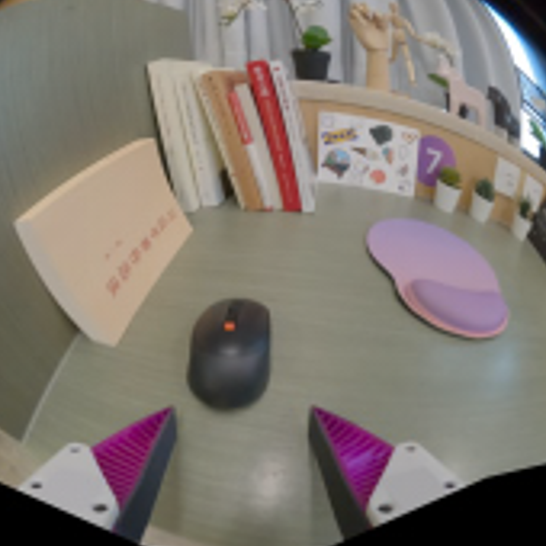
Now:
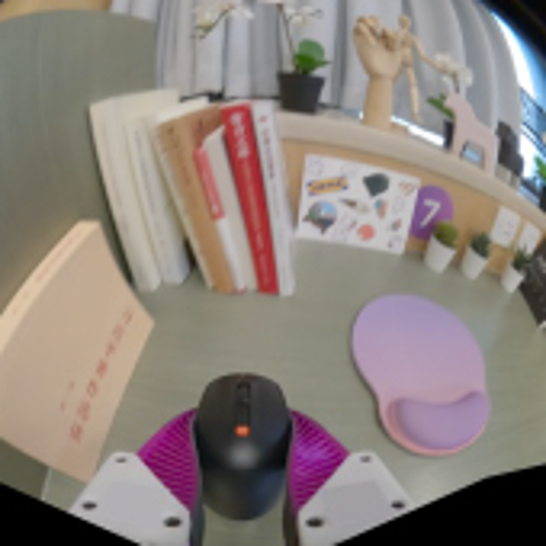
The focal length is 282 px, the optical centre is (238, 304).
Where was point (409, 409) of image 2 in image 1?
[427, 288]
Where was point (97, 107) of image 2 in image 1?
[153, 65]
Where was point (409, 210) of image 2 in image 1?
[414, 157]
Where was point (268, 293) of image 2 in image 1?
[292, 211]
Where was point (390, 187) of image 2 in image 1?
[394, 137]
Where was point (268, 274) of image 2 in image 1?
[291, 191]
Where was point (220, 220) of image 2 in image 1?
[249, 144]
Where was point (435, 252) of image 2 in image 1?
[442, 194]
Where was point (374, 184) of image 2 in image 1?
[380, 134]
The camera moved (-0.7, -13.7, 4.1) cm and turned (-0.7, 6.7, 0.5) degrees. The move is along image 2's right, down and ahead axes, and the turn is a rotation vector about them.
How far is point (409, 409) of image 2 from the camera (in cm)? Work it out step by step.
Match in image 1: (427, 288)
Lens distortion: too large to triangulate
Depth: about 24.0 cm
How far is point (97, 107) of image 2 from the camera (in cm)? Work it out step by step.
Match in image 1: (153, 65)
Lens distortion: too large to triangulate
Depth: about 20.9 cm
